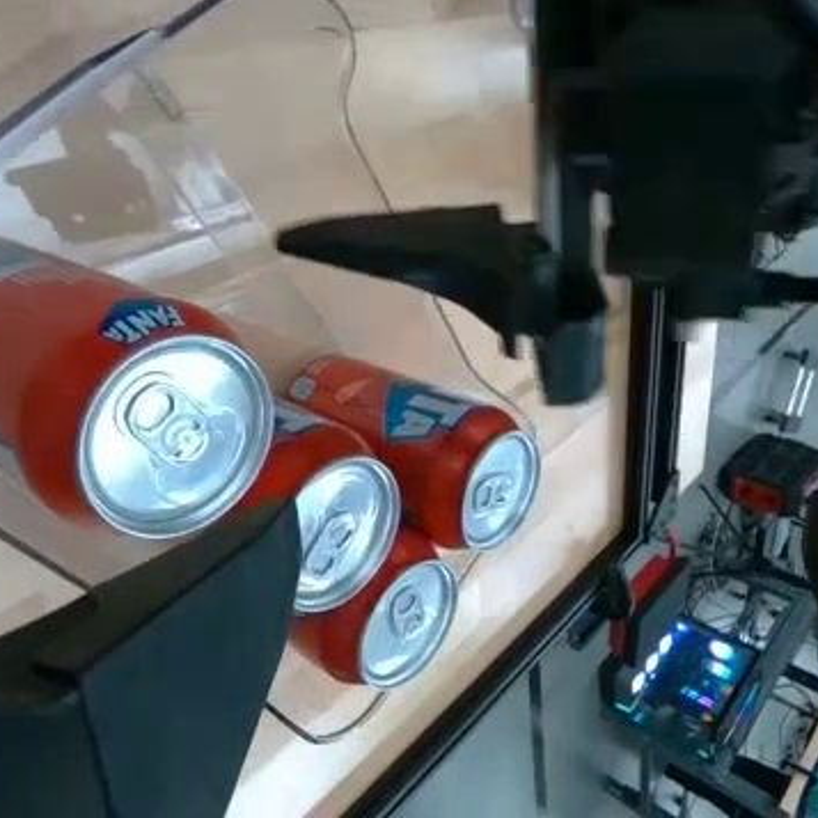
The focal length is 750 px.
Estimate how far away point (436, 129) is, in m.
0.437
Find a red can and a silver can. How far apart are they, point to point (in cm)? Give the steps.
Red can: pixel (374, 638), depth: about 29.1 cm
Silver can: pixel (182, 413), depth: about 20.4 cm
Gap in the image plane: about 9.7 cm
Depth gap = 29.1 - 20.4 = 8.7 cm
Total distance = sqrt(gap in the image plane^2 + depth gap^2) = sqrt(9.7^2 + 8.7^2) = 13.0 cm
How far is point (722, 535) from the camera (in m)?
3.751
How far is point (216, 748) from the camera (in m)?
0.080
